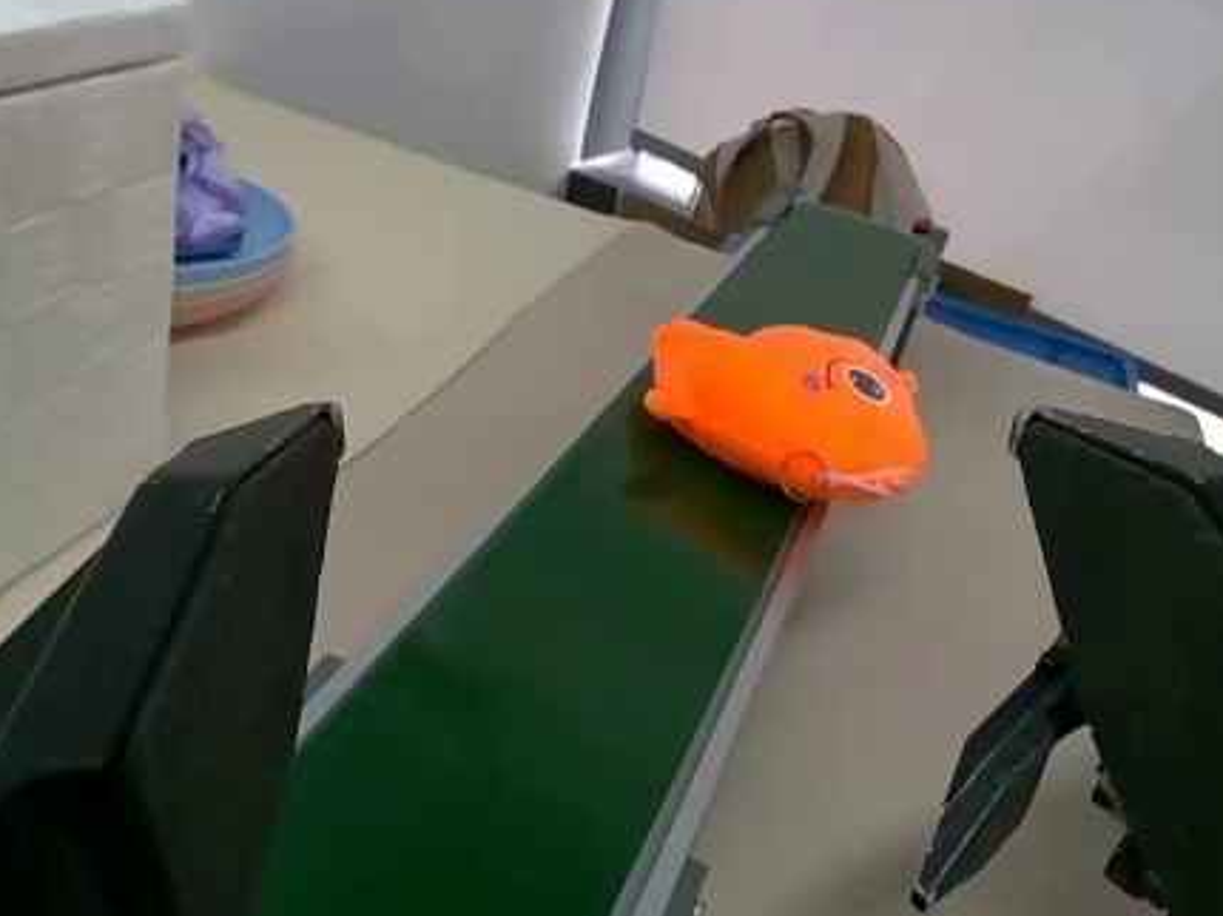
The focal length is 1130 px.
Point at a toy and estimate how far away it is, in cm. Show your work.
Position in the image: (803, 411)
Edge pixels: (646, 402), (918, 421)
Span in the image = sqrt((918 - 646)^2 + (421 - 402)^2) = 273 px
Physical span ≈ 9.1 cm
Distance from the camera = focal length * physical span / span in the image = 1130 * 9.1 / 273 = 37.7 cm
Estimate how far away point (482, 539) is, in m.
0.330
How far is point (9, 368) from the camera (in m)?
0.327
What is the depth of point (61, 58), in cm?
31.2
